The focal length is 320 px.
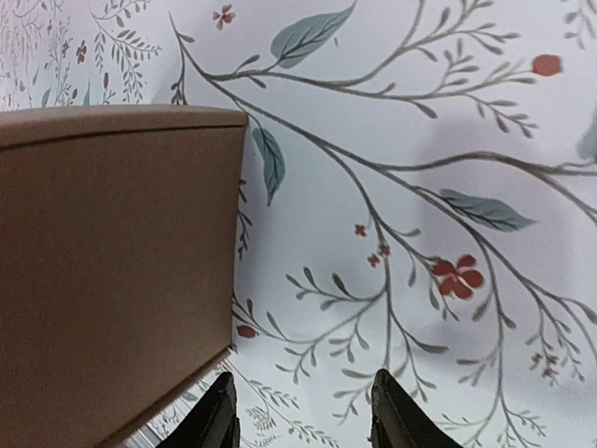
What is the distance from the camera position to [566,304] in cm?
7.3

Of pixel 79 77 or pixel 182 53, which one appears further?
pixel 79 77

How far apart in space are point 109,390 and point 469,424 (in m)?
0.13

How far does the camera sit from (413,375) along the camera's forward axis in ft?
0.34

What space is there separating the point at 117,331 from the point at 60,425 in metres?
0.04

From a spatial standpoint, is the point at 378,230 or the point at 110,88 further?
the point at 110,88

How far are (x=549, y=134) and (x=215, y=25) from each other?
12.1 centimetres

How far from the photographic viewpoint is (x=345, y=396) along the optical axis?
121 mm

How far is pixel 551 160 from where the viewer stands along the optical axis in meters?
0.07

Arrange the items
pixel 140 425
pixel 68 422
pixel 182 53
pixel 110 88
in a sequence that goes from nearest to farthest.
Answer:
pixel 68 422
pixel 140 425
pixel 182 53
pixel 110 88

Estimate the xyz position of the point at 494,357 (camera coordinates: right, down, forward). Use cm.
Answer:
(6.6, 4.6, 8.8)

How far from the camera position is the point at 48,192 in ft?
0.17

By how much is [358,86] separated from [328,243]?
5.2 centimetres

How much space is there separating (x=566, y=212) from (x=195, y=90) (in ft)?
0.45

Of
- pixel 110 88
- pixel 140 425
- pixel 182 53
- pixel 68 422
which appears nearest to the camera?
pixel 68 422

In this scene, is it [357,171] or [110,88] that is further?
[110,88]

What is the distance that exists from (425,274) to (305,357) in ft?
0.21

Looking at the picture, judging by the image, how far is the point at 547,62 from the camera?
0.06 metres

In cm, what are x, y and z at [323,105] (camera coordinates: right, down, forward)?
(0.7, -3.7, 9.6)

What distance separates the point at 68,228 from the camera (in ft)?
0.20

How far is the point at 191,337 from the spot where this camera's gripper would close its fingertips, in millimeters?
50

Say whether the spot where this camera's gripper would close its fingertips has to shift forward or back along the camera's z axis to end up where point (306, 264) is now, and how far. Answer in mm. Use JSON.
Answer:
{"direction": "forward", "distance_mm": 20}

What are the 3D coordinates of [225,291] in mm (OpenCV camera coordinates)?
(-32, 29, 130)

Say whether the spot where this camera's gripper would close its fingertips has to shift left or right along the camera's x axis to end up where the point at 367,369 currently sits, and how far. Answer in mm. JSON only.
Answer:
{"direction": "right", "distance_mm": 25}

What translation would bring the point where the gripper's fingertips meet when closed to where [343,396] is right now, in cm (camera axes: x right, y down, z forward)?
(1.7, 2.2, 2.9)

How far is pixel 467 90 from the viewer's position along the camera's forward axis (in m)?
0.07

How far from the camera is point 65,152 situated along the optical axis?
0.05 meters
